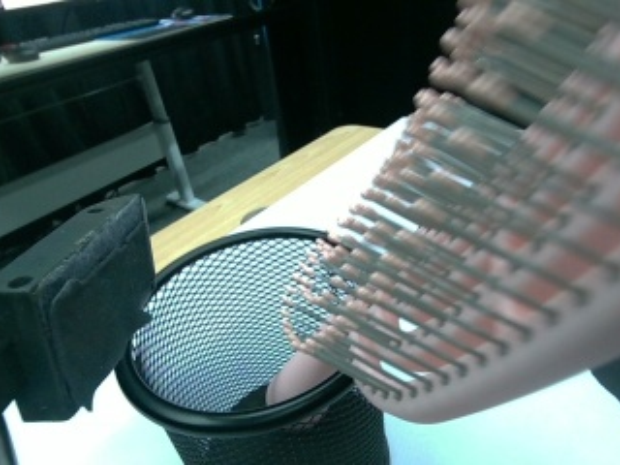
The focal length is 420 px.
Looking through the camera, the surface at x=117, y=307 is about 8.5 cm away.
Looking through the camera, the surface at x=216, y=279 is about 17.1 cm away.
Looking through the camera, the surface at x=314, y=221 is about 36.2 cm away.
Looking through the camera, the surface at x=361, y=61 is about 142.6 cm away.
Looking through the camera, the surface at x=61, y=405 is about 6.8 cm away.
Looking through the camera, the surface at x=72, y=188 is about 149.8 cm away.
